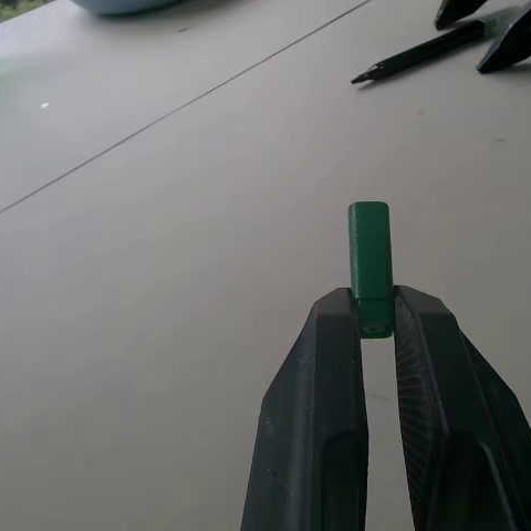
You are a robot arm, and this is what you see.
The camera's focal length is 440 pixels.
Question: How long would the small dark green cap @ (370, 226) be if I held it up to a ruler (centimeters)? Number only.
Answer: 3.3

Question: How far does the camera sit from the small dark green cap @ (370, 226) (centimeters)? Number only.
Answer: 10.3

